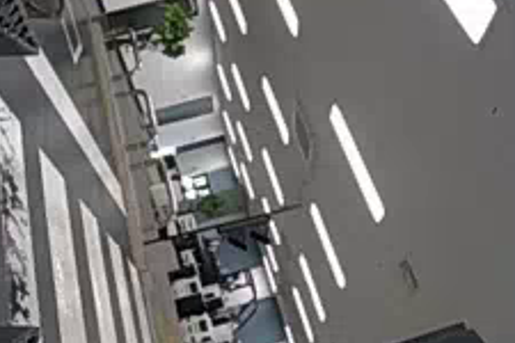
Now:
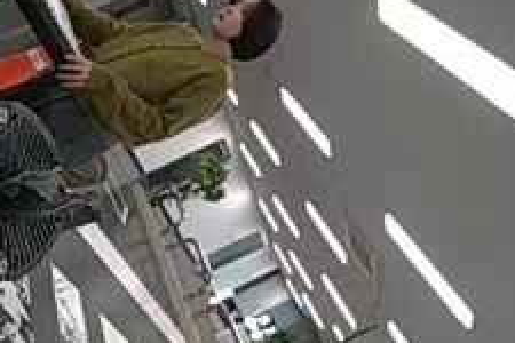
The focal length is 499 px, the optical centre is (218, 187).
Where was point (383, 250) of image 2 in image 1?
[323, 138]
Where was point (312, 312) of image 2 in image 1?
[246, 182]
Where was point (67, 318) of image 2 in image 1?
[6, 148]
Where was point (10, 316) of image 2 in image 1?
out of view
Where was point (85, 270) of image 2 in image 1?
[29, 103]
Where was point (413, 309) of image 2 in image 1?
[335, 196]
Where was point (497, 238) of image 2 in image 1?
[424, 148]
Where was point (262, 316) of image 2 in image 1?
[198, 178]
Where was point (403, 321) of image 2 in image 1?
[325, 205]
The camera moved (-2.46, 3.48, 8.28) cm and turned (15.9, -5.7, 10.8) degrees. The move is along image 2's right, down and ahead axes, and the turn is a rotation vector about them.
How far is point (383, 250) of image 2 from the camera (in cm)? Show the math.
Match in image 1: (323, 138)
Lens distortion: small
Without the rotation = (323, 138) rotated by (-15.9, 5.7, -10.8) degrees = (379, 253)
Disparity in x = 379 - 383 = -4 px, too small to triangulate
Estimated depth ≈ 558.9 cm
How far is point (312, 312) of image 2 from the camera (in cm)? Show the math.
Match in image 1: (246, 182)
Lens distortion: small
Without the rotation = (246, 182) rotated by (-15.9, 5.7, -10.8) degrees = (310, 313)
Disparity in x = 310 - 312 = -2 px, too small to triangulate
Estimated depth ≈ 782.8 cm
